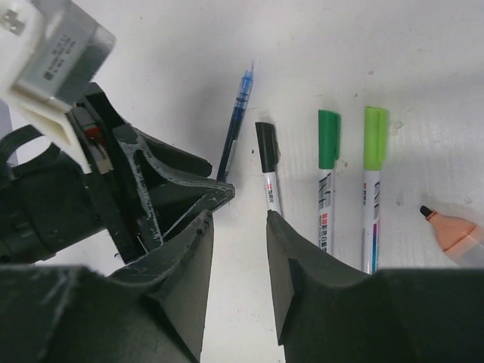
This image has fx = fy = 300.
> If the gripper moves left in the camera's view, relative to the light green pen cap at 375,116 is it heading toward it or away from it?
Away from it.
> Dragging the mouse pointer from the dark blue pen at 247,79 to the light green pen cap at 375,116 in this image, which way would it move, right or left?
Right.
